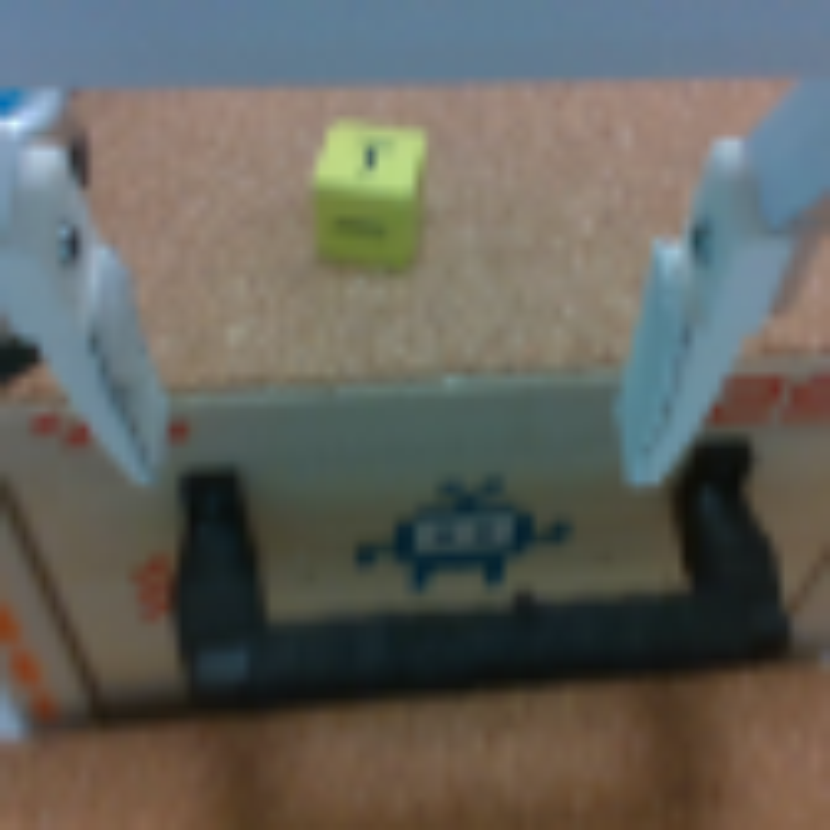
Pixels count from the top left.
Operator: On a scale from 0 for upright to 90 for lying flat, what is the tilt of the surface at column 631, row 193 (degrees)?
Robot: 90
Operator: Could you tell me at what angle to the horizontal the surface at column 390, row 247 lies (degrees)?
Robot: 84
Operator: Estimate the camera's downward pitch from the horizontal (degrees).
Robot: 56
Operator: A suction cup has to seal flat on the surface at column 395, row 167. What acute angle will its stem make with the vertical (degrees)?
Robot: 4
